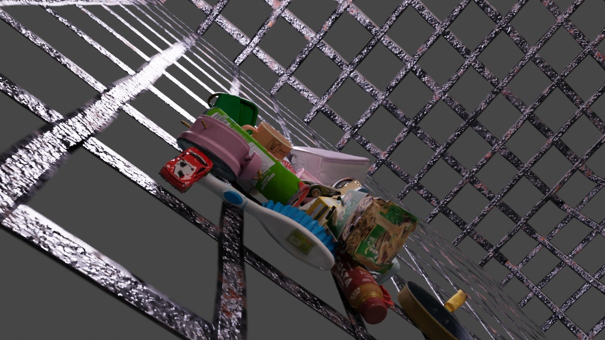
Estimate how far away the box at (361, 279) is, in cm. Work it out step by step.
Edges: (335, 259), (393, 305)
True span across the line of sight ≈ 14.3 cm
Apparent span = sqrt((393 - 335)^2 + (305 - 259)^2) = 74 px
Focal length ≈ 550 px
Distance from the camera = focal length * true span / apparent span = 550 * 14.3 / 74 = 106.3 cm
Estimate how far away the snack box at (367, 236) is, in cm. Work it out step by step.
Edges: (337, 207), (401, 249)
True span across the line of sight ≈ 13.5 cm
Apparent span = sqrt((401 - 337)^2 + (249 - 207)^2) = 77 px
Distance from the camera = focal length * true span / apparent span = 550 * 13.5 / 77 = 96.4 cm
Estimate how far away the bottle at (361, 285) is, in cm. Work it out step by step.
Edges: (337, 257), (384, 319)
True span across the line of sight ≈ 13.3 cm
Apparent span = sqrt((384 - 337)^2 + (319 - 257)^2) = 78 px
Distance from the camera = focal length * true span / apparent span = 550 * 13.3 / 78 = 93.8 cm
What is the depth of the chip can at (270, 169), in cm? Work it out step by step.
Edges: (206, 110), (304, 198)
True span across the line of sight ≈ 24.2 cm
Apparent span = sqrt((304 - 206)^2 + (198 - 110)^2) = 132 px
Distance from the camera = focal length * true span / apparent span = 550 * 24.2 / 132 = 100.8 cm
